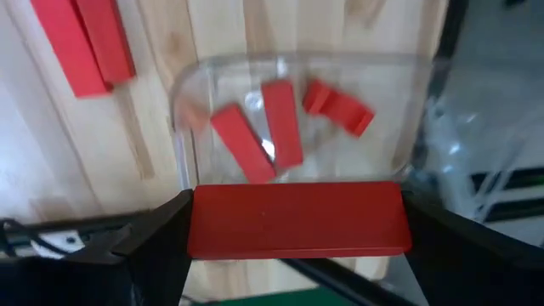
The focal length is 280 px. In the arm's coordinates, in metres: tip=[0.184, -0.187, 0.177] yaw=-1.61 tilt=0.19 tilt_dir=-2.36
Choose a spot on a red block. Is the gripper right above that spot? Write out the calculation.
Red block: pixel (297, 218)
Where the gripper would land: (299, 203)
Gap right in the picture ≈ -0.004 m
Gap up in the picture ≈ 0.004 m
Picture right, in the arm's axes = (cos(yaw), sin(yaw)) = (cos(-1.61), sin(-1.61)) = (-0.039, -0.999)
Picture up, in the arm's axes = (-sin(yaw), cos(yaw)) = (0.999, -0.039)
Move = gap right × picture right + gap up × picture up = -0.004 × (-0.039, -0.999) + 0.004 × (0.999, -0.039) = (0.004, 0.004) m
New position = tip + move = (0.184, -0.187) + (0.004, 0.004) = (0.188, -0.183) m
Length of the move = √(0.004² + 0.004²) = 0.006 m
Lined up (within 0.02 m)? 0.006 < 0.02, so yes
